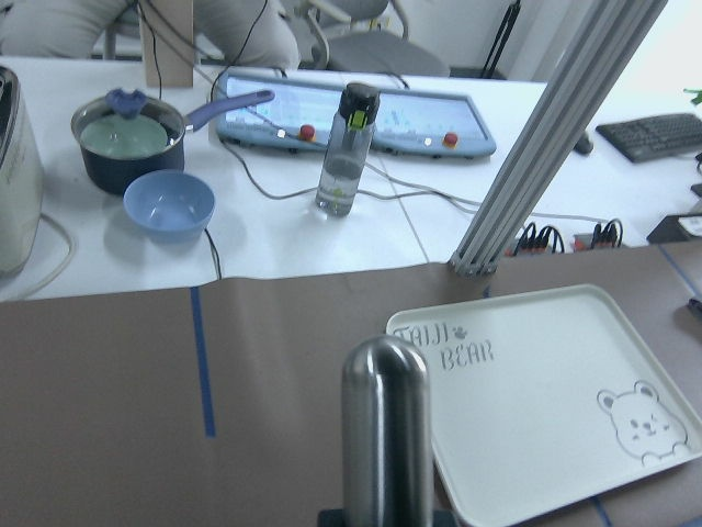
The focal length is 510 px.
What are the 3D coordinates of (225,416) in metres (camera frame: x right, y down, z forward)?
(-0.136, 0.162, 0.551)

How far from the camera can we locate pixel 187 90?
101.3cm

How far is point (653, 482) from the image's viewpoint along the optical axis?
611 millimetres

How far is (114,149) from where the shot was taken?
30.32 inches

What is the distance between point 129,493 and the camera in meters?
0.47

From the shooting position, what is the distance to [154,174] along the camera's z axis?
29.80 inches

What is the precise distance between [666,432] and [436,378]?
32.2 cm

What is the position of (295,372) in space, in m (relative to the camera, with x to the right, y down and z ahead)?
(-0.067, 0.127, 0.610)

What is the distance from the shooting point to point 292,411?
0.57m

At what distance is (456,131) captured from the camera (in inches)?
43.31

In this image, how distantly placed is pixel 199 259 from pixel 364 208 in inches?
12.09

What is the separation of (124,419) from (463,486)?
0.36 metres

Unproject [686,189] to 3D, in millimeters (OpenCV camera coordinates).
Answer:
(780, -180, 1185)

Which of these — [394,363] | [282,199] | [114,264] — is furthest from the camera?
[282,199]

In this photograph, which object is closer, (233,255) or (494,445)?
(494,445)

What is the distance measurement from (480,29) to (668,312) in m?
2.25

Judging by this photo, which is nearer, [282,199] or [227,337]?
[227,337]

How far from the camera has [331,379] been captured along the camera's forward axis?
0.61 m

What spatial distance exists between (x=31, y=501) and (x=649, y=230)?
1084mm

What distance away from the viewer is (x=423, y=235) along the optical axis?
868 mm

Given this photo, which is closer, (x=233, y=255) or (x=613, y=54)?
(x=613, y=54)

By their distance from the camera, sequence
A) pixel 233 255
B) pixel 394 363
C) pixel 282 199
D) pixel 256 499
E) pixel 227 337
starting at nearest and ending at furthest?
1. pixel 394 363
2. pixel 256 499
3. pixel 227 337
4. pixel 233 255
5. pixel 282 199

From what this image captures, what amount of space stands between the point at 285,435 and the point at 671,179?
3.699 feet
